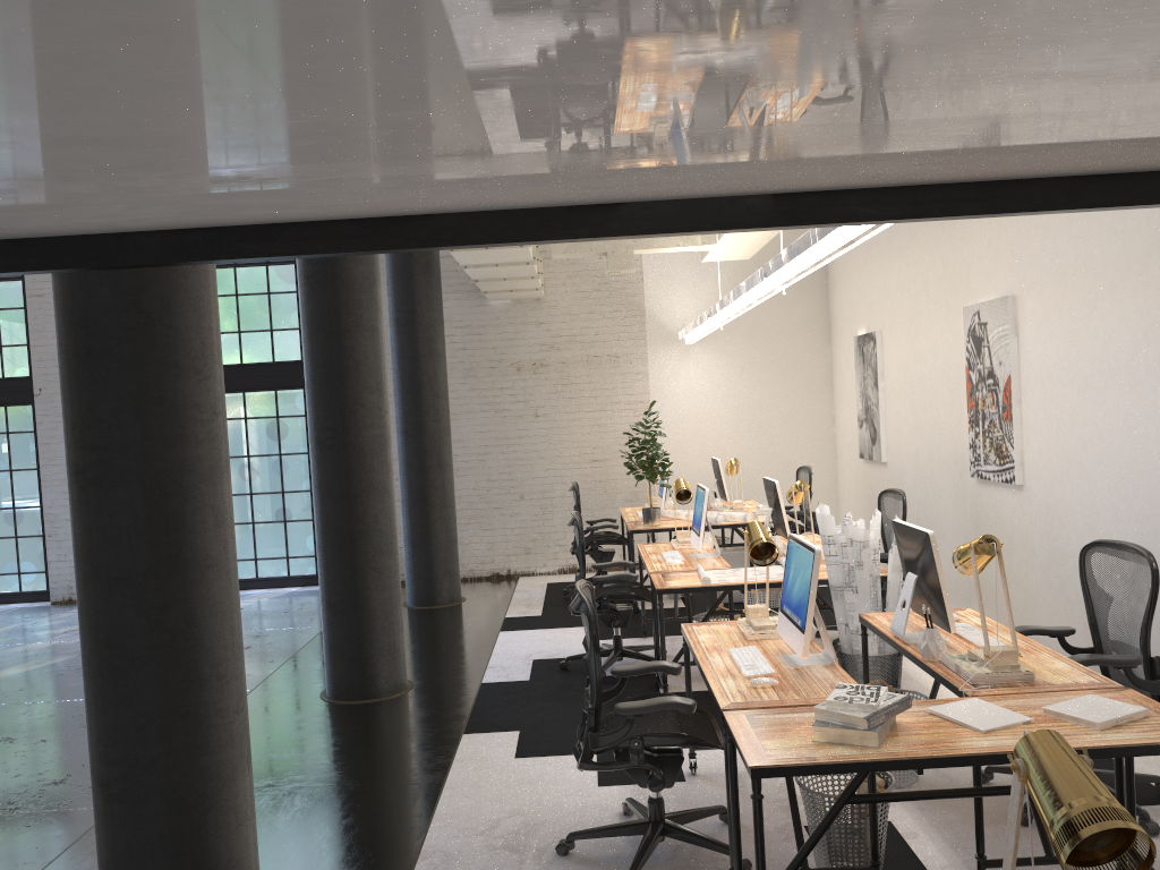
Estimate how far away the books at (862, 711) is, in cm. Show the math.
Opposite edges: (814, 717), (911, 704)
Real size ≈ 30.5 cm
Size in the image = sqrt((911 - 814)^2 + (717 - 704)^2) = 98 px
Focal length ≈ 1000 px
Distance = focal length * real size / size in the image = 1000 * 30.5 / 98 = 311.2 cm
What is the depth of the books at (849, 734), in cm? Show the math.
Opposite edges: (812, 727), (894, 722)
Real size ≈ 25.7 cm
Size in the image = sqrt((894 - 812)^2 + (727 - 722)^2) = 82 px
Distance = focal length * real size / size in the image = 1000 * 25.7 / 82 = 313.4 cm
